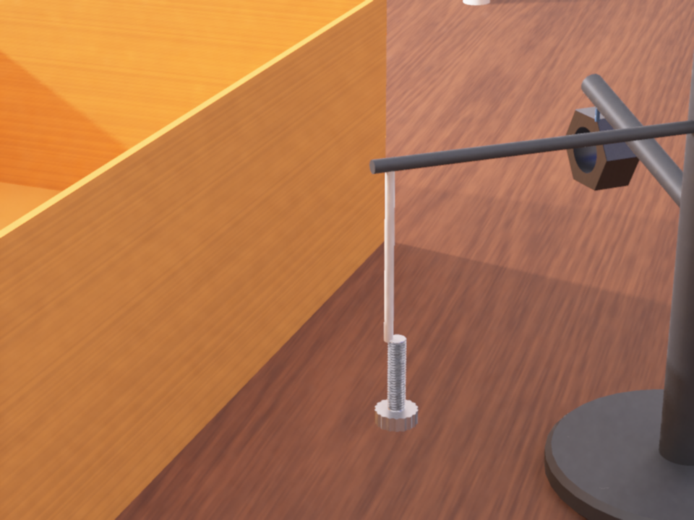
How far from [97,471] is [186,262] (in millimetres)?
116

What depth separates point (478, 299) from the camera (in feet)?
3.129

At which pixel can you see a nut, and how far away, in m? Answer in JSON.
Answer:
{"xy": [599, 159], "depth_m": 0.791}

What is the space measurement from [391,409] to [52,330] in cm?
15.1

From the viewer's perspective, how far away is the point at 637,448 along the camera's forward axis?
759mm

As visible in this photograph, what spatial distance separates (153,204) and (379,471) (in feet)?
0.575

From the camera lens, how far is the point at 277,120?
841 mm

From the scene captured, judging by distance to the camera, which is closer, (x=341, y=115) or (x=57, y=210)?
(x=57, y=210)

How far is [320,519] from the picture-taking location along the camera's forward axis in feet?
2.383

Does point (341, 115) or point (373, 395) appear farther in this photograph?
point (341, 115)

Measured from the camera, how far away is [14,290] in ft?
2.022

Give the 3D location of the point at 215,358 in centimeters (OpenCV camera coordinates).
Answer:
(-6.9, 5.2, 80.8)

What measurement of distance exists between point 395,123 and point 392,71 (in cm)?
15.0

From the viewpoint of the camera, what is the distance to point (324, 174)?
36.20 inches

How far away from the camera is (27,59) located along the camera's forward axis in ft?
3.575

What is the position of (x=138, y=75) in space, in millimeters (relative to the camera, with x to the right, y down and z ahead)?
(-143, -127, 1061)

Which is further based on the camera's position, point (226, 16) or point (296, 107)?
point (226, 16)

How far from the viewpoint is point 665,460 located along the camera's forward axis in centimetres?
74.8
